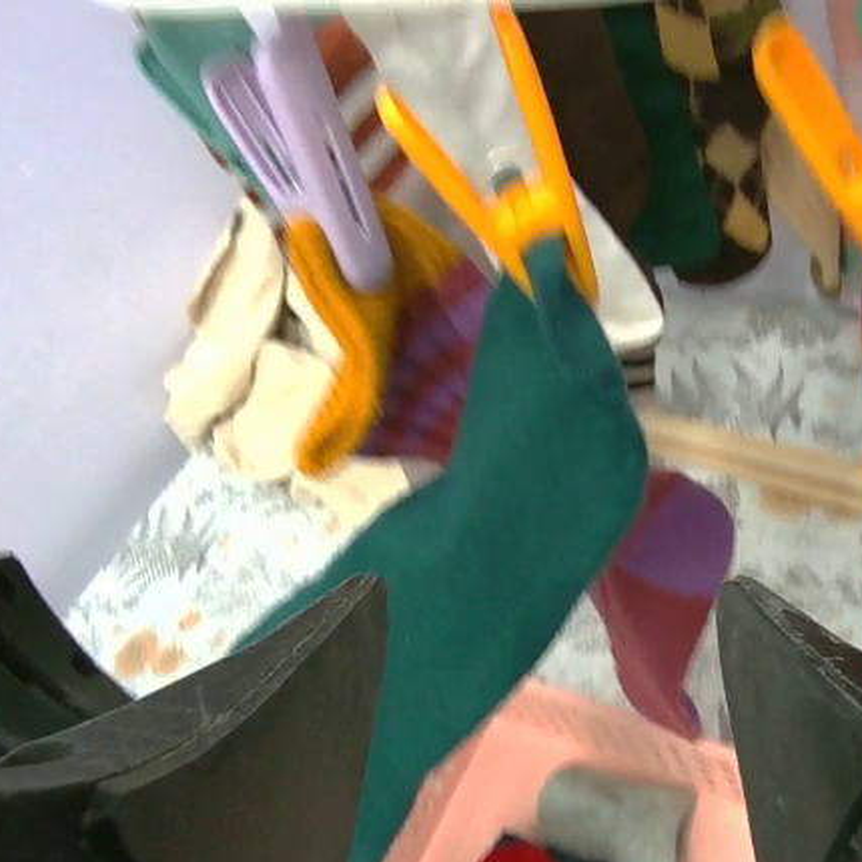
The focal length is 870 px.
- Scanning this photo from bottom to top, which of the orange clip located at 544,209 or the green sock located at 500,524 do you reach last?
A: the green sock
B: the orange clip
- B
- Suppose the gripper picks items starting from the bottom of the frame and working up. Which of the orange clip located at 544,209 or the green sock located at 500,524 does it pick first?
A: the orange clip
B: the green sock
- B
